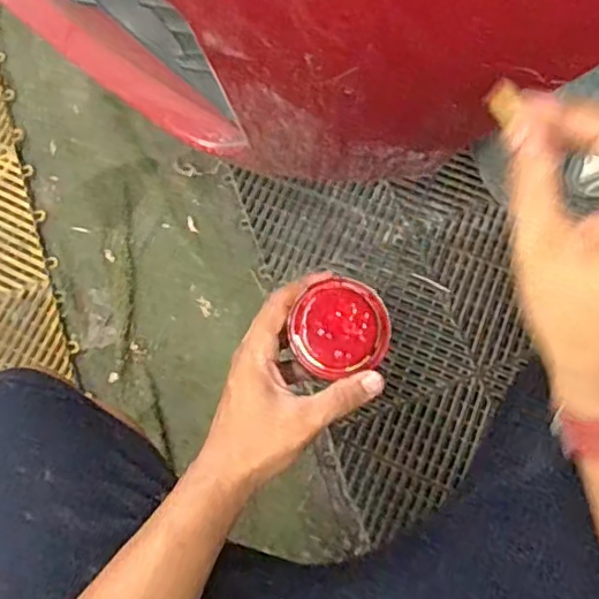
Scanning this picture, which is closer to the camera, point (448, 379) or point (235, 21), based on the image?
point (235, 21)

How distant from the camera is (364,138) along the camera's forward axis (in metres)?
0.541

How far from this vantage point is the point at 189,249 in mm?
910

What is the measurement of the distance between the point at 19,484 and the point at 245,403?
0.174 metres

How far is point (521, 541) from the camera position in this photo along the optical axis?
512 millimetres

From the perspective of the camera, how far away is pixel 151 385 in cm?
87.7

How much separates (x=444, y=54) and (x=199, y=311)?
571 mm

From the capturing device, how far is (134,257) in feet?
2.987

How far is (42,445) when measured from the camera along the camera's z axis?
50.9cm

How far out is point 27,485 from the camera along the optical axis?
50.2 centimetres

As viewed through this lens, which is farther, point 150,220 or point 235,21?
point 150,220

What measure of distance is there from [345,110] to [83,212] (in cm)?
55.9

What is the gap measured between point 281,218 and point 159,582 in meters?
0.544

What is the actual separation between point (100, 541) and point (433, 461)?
44.5 centimetres

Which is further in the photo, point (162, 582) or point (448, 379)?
point (448, 379)

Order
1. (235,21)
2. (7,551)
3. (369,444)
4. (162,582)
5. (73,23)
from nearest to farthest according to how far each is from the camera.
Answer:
(235,21) < (162,582) < (7,551) < (73,23) < (369,444)

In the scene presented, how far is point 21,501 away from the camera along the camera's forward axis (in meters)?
0.500

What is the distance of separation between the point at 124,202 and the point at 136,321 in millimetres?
171

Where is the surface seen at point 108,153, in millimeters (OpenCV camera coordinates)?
(-280, -218, 936)

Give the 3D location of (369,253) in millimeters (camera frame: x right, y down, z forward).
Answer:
(90, -68, 884)

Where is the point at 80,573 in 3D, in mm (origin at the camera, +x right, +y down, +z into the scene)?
(-154, 183, 493)

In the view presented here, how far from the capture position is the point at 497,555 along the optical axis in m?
0.510

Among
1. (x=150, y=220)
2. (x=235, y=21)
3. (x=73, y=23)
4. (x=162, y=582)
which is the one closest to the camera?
(x=235, y=21)
